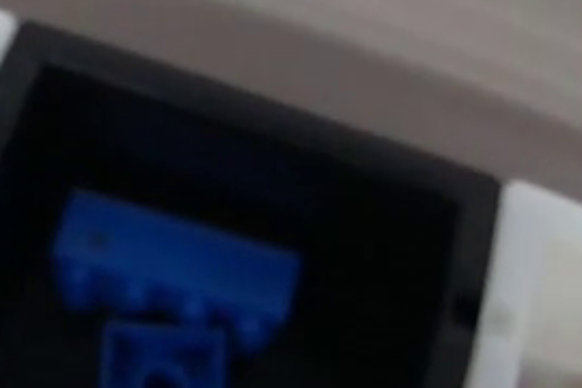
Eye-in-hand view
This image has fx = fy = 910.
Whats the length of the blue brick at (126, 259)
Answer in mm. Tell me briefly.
That's around 63 mm.
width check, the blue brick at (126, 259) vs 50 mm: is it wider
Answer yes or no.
No.
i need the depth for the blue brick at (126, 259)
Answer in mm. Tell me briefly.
I'd estimate 232 mm.
